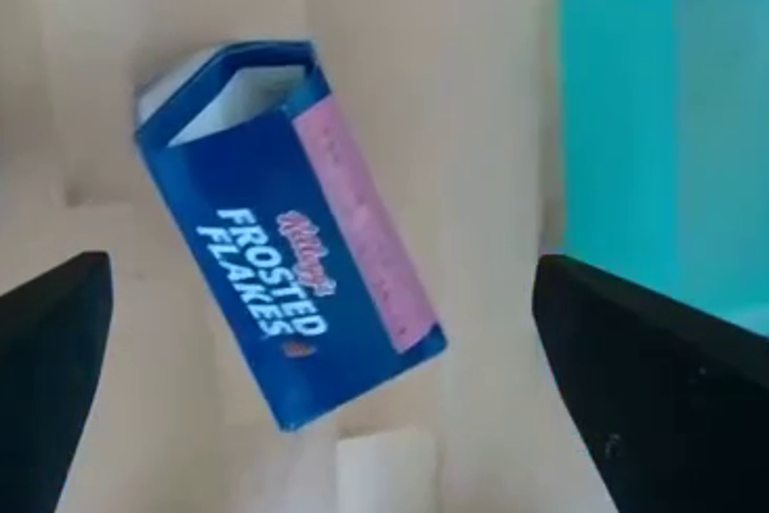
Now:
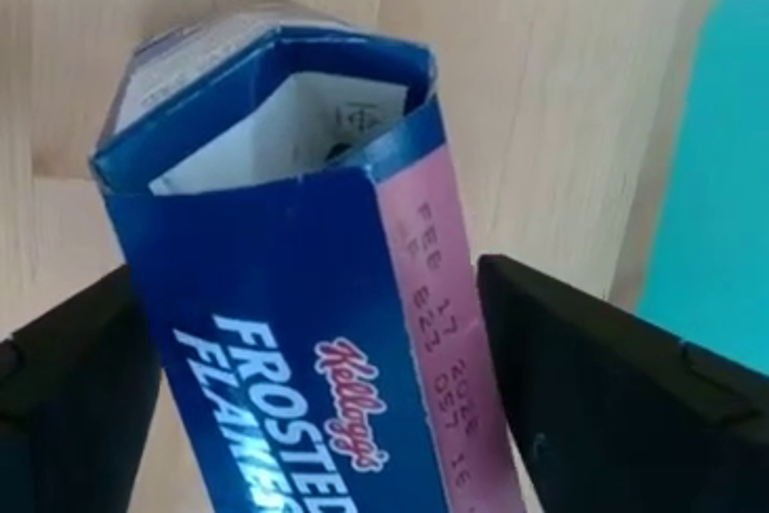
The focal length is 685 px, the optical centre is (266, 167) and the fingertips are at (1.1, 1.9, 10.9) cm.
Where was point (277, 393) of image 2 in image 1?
[261, 251]
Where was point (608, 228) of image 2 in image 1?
[524, 171]
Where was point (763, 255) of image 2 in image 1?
[631, 166]
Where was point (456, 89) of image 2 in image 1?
[377, 88]
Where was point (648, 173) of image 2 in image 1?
[545, 127]
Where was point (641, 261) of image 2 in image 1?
[558, 194]
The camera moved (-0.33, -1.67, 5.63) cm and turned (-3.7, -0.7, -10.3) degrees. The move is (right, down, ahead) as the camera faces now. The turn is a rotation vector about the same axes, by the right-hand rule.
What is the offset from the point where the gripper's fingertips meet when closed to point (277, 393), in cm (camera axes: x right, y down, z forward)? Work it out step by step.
Match in image 1: (261, 251)
Lens distortion: small
Without the rotation = (261, 251) rotated by (3.7, 0.7, 10.3) degrees = (258, 205)
Parallax in y = 205 − 393 = -188 px
Pixels from centre = 205 − 167 = 38 px
Depth = (focal length × move down − pixels from centre × move ahead) / parallax = (685 × (-1.67) − 38 × 5.63) / (-188) = (-1143.95 − 213.94) / (-188) = -1357.89 / (-188) = 7.2 cm
Right of the camera = (x − centre x) × depth / focal length = (277 − 266) × 7.2 / 685 = 0.1 cm
Down from the camera = (y − centre y) × depth / focal length = (393 − 167) × 7.2 / 685 = 2.4 cm
Offset = (right, down, depth) − fingertips = (0.1, 2.4, 7.2) − (1.1, 1.9, 10.9) = (-1.0, 0.5, -3.7) cm
Between the fingers? maybe
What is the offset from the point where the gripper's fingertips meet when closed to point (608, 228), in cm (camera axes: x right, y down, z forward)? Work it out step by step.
Match in image 1: (524, 171)
Lens distortion: small
Without the rotation = (524, 171) rotated by (3.7, 0.7, 10.3) degrees = (533, 174)
Parallax in x = 533 − 608 = -75 px
Pixels from centre = 533 − 266 = 267 px
Depth = (focal length × move right − pixels from centre × move ahead) / parallax = (685 × (-0.33) − 267 × 5.63) / (-75) = (-226.05 − 1503.21) / (-75) = -1729.26 / (-75) = 23.1 cm
Right of the camera = (x − centre x) × depth / focal length = (608 − 266) × 23.1 / 685 = 11.5 cm
Down from the camera = (y − centre y) × depth / focal length = (228 − 167) × 23.1 / 685 = 2.1 cm
Offset = (right, down, depth) − fingertips = (11.5, 2.1, 23.1) − (1.1, 1.9, 10.9) = (10.4, 0.2, 12.2) cm
Between the fingers? no
